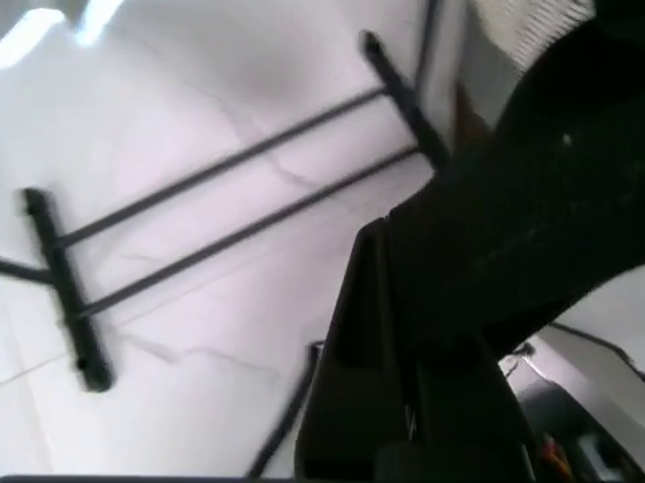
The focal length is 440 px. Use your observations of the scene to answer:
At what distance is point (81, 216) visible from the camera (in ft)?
2.716

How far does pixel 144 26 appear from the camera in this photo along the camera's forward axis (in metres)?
0.925

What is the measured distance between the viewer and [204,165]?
83.7cm

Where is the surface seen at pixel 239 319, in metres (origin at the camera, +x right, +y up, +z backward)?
(-0.138, -0.134, -0.753)

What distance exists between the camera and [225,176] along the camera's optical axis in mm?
826

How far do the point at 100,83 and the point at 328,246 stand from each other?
569 millimetres

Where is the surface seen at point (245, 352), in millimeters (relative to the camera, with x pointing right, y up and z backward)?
(-127, -185, -738)

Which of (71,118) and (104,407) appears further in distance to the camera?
(71,118)

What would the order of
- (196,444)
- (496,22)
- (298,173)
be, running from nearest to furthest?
(496,22) → (196,444) → (298,173)

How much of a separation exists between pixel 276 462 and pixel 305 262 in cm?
32.4

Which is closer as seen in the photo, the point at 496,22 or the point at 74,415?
the point at 496,22

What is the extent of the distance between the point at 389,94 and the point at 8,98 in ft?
2.460

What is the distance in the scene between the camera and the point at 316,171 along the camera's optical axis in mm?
818

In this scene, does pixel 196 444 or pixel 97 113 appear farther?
pixel 97 113

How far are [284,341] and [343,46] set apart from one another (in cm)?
59.4

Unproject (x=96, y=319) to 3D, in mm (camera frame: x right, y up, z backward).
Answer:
(-384, -134, -769)

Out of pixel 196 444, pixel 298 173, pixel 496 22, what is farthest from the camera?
pixel 298 173

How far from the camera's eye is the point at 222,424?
71.1cm

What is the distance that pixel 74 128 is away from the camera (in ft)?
2.875

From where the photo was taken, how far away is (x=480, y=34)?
0.539 m

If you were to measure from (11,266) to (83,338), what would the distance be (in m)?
0.158

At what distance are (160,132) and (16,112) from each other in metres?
0.292

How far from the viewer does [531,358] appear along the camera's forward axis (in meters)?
0.478
